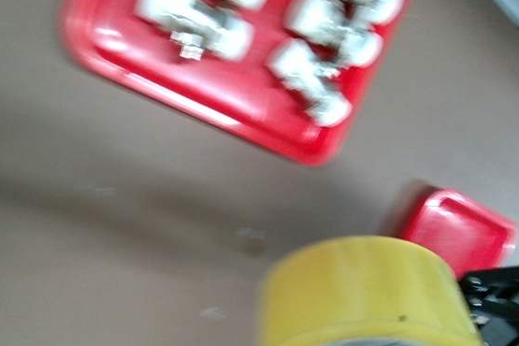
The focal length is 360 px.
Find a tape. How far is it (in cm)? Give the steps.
Pixel: (373, 303)
Opposite edges: (260, 322), (477, 331)
Size in the image = √((477 − 260)² + (331 − 322)²) = 217 px
Actual size ≈ 15.9 cm
Distance from the camera = focal length × actual size / size in the image = 360 × 15.9 / 217 = 26.4 cm
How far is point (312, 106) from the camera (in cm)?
44.4
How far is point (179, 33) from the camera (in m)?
0.366
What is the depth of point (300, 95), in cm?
45.1
